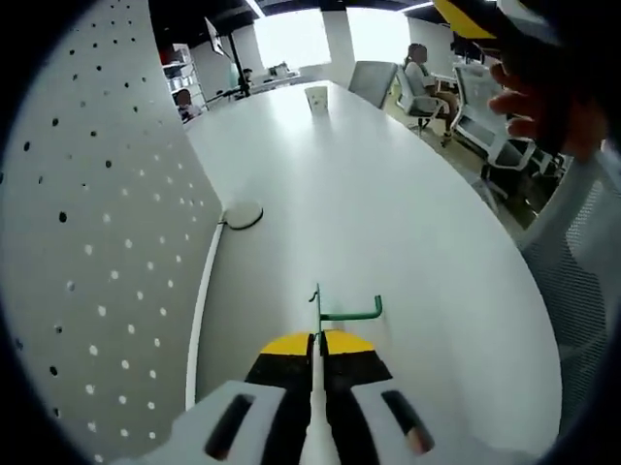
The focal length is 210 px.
**Measure the point at (394, 149) to the point at (407, 143), straight line. I need it in millimetres. Number only.**
42

**Report the depth value at the point at (383, 179). I need it in millimetres. Number only.**
263

**I need to know: is the point at (363, 103) nearer the camera than the point at (394, 149) is? Yes or no?**
No

**How far away does the point at (407, 143) sit from the point where this was shot? I need it in millimetres. Number only.**
331

**I'm wondering how far the point at (300, 336) is from the point at (425, 85). I need it in millimetres. Number only.**
2177

**In this image, is the point at (300, 336) over 50 millimeters away from the camera? Yes or no?**
Yes

**How do the point at (429, 134) and the point at (425, 85) compare, which is closer to the camera?**
point at (425, 85)

**If you measured straight from the point at (363, 103) to the point at (383, 179) with a ruler, what would you get? I need it in millimetres. Number only.**
501

